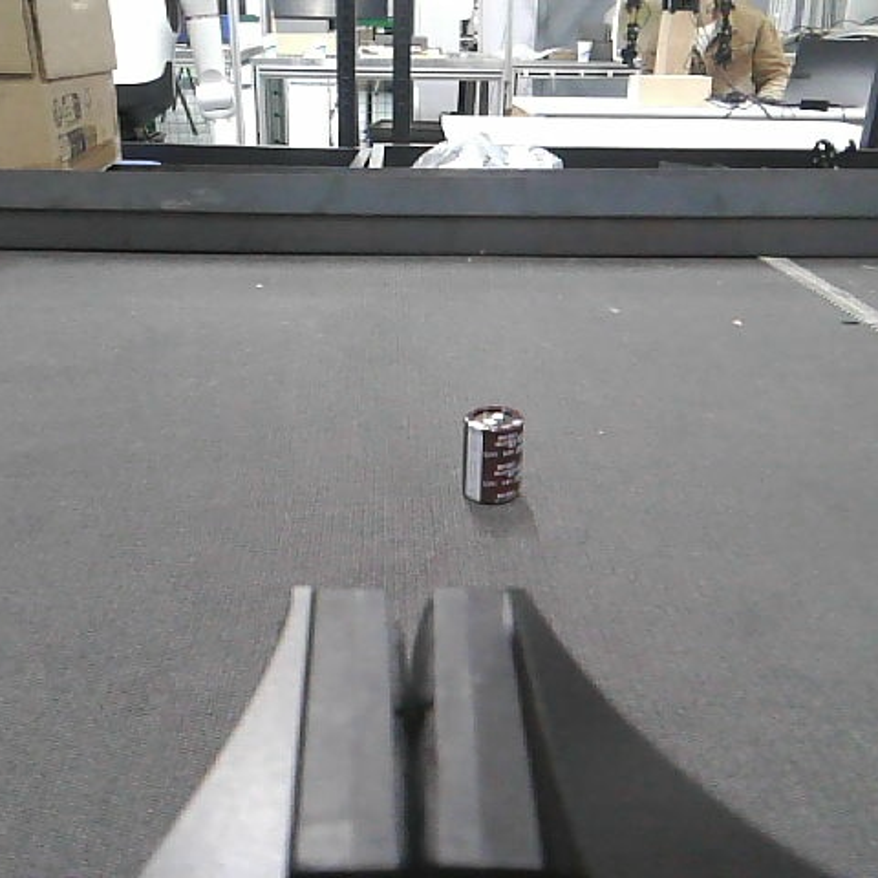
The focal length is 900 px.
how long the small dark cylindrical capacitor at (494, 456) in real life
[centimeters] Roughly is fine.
5 cm
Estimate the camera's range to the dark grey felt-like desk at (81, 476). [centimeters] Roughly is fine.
48 cm
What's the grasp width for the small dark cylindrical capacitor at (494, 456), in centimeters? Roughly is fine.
3 cm
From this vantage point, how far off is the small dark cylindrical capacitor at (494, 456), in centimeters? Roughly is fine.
44 cm
